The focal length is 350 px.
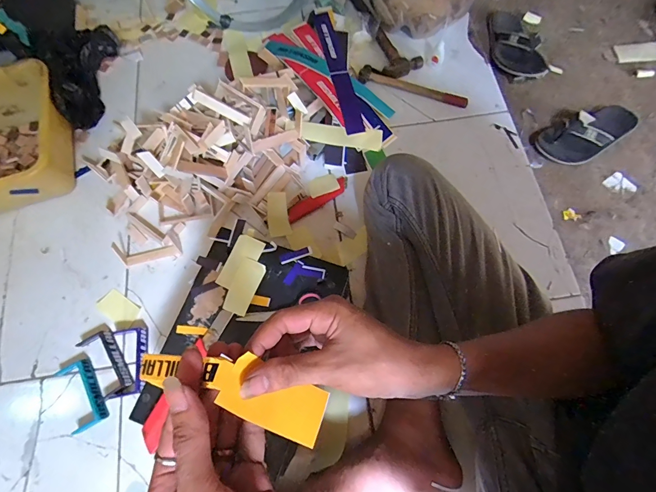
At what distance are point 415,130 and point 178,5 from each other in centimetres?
61.9

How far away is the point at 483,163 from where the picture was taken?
0.701m

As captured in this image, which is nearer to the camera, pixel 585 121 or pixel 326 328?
pixel 326 328

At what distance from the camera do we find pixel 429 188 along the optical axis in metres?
0.525

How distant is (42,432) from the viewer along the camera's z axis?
0.562 metres

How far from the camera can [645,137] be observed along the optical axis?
2.880 feet

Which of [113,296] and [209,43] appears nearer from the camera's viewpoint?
[113,296]

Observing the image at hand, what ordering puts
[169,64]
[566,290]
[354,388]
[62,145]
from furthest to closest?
1. [169,64]
2. [62,145]
3. [566,290]
4. [354,388]

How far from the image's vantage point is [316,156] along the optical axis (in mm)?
695

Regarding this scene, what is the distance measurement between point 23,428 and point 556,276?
93.9 centimetres

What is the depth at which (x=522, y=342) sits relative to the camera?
324 mm

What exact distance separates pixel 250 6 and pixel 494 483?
1008mm

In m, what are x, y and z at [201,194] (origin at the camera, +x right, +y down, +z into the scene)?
(-0.237, -0.096, 0.655)

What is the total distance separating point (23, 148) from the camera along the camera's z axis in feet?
2.333

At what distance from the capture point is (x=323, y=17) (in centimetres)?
77.6

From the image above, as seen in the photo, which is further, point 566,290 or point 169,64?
point 169,64

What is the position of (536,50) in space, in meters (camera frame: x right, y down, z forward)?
(0.535, -0.501, 0.891)

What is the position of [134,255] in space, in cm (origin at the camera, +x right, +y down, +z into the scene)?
(-35.8, 1.8, 64.6)

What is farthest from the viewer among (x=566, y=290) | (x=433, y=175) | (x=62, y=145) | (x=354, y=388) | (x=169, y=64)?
(x=169, y=64)

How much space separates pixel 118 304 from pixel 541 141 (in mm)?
974

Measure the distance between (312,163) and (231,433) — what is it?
0.544 m

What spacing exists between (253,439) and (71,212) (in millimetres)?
659

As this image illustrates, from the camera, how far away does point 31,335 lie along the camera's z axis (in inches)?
23.92
